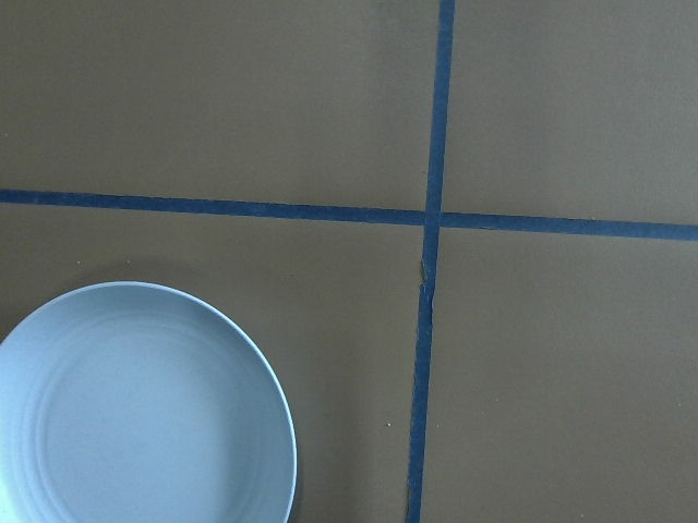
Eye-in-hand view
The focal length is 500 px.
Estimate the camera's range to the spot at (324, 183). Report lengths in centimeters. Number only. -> 35.4
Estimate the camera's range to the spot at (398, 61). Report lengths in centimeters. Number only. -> 35.0
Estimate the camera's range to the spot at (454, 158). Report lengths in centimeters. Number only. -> 34.6
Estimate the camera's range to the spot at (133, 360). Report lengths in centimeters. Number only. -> 35.8
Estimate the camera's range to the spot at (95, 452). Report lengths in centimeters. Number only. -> 36.0
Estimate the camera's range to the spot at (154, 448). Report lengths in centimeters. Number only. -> 35.8
